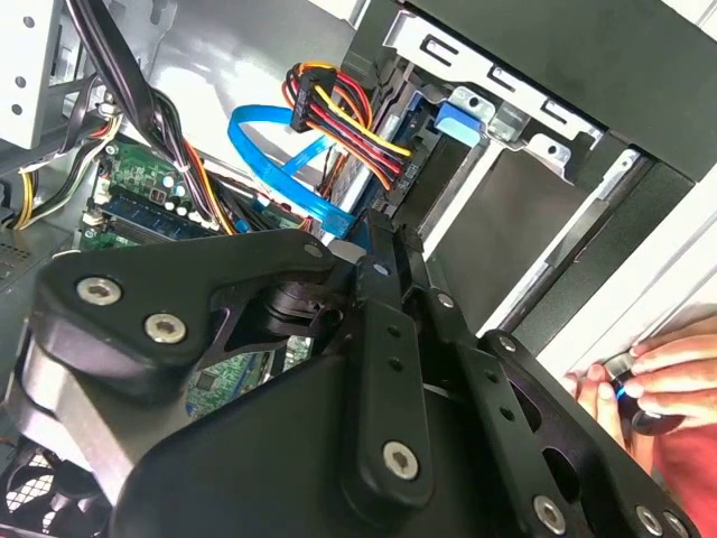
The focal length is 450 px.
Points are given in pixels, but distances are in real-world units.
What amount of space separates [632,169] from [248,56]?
244 millimetres

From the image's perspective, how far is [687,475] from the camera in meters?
0.600

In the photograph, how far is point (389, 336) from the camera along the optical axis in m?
0.091

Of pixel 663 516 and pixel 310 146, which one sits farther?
pixel 310 146

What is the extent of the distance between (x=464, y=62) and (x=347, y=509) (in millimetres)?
133

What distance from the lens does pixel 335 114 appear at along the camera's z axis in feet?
0.548

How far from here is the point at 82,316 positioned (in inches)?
2.57

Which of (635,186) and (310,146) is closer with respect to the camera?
(635,186)

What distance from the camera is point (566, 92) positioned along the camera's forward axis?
0.470 feet

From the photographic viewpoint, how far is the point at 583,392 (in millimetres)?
429

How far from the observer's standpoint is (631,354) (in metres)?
0.416

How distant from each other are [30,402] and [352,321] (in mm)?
60

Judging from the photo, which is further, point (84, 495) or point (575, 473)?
point (84, 495)

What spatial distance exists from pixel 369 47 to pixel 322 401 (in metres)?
0.113

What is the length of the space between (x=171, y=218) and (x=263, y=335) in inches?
9.67

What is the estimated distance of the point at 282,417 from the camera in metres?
0.071

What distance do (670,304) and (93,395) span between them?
464 mm

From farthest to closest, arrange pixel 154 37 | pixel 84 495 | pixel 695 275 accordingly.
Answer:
pixel 695 275 > pixel 84 495 > pixel 154 37

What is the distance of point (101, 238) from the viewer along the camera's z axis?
34.1cm

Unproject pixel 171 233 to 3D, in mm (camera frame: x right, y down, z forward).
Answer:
(-131, -23, 315)

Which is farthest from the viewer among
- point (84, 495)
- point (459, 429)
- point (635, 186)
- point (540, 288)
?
point (84, 495)

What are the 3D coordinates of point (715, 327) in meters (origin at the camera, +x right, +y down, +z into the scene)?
(0.323, 0.056, 0.395)

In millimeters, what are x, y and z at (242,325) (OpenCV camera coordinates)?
(-28, 15, 108)
